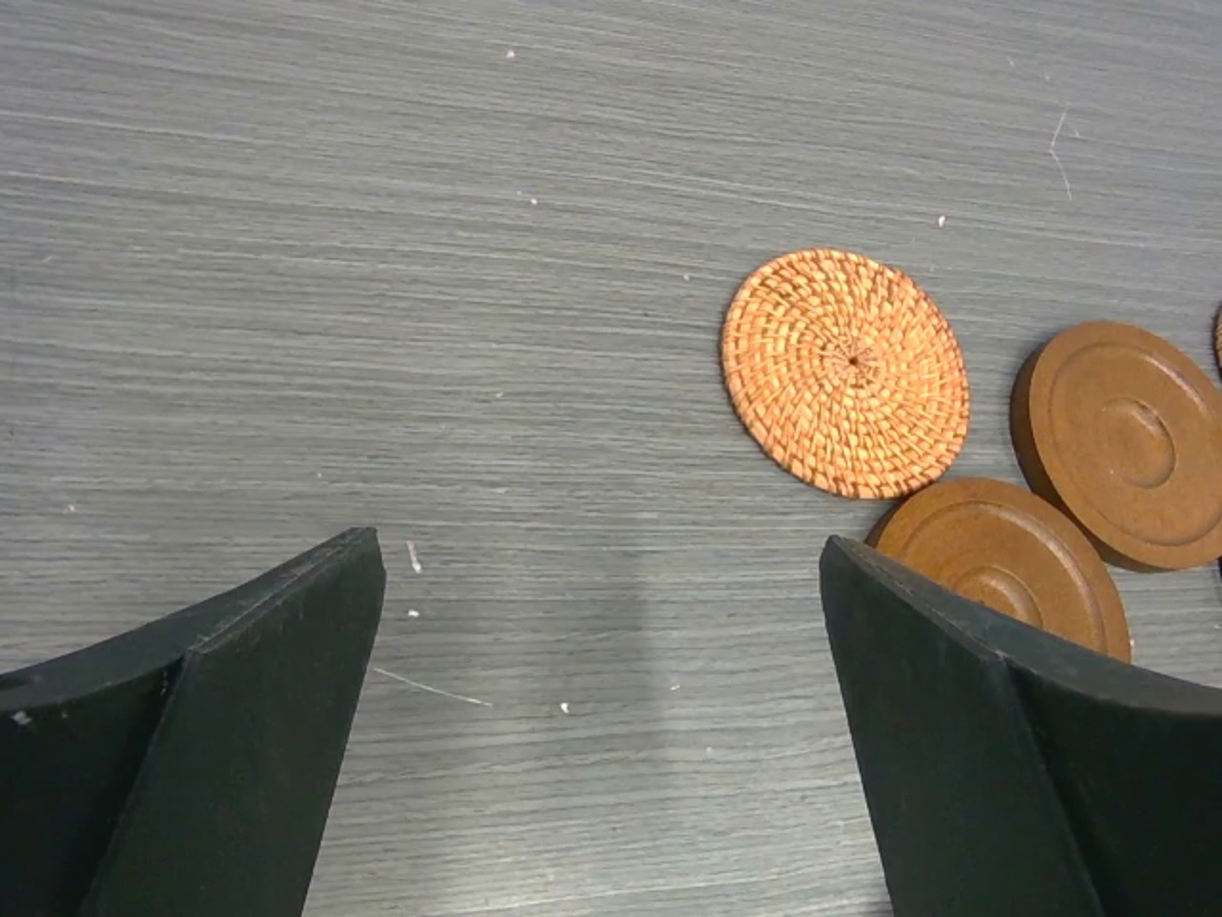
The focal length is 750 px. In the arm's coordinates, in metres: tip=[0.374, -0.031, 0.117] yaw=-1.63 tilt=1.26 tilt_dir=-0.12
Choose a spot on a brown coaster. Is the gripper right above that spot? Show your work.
Brown coaster: at (842, 362)
Going straight down, the gripper lands at: (534, 625)
Offset right in the picture ≈ 0.115 m
Offset up in the picture ≈ 0.106 m
Picture right, in the arm's axes = (cos(yaw), sin(yaw)) = (cos(-1.63), sin(-1.63)) = (-0.059, -0.998)
Picture up, in the arm's axes = (-sin(yaw), cos(yaw)) = (0.998, -0.059)
Move = offset right × picture right + offset up × picture up = 0.115 × (-0.059, -0.998) + 0.106 × (0.998, -0.059) = (0.099, -0.121) m
Target = tip + move = (0.374, -0.031) + (0.099, -0.121) = (0.473, -0.152) m
Distance to move = √(0.099² + (-0.121)²) = 0.156 m
Lined up (within 0.02 m)? 0.156 ≥ 0.02, so no
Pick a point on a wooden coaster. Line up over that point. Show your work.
Wooden coaster: at (982, 535)
Going straight down, the gripper lands at: (534, 625)
Offset right in the picture ≈ 0.164 m
Offset up in the picture ≈ 0.039 m
Picture right, in the arm's axes = (cos(yaw), sin(yaw)) = (cos(-1.63), sin(-1.63)) = (-0.059, -0.998)
Picture up, in the arm's axes = (-sin(yaw), cos(yaw)) = (0.998, -0.059)
Move = offset right × picture right + offset up × picture up = 0.164 × (-0.059, -0.998) + 0.039 × (0.998, -0.059) = (0.029, -0.166) m
Target = tip + move = (0.374, -0.031) + (0.029, -0.166) = (0.403, -0.197) m
Distance to move = √(0.029² + (-0.166)²) = 0.169 m
Lined up already (within 0.02 m)? 0.169 ≥ 0.02, so no
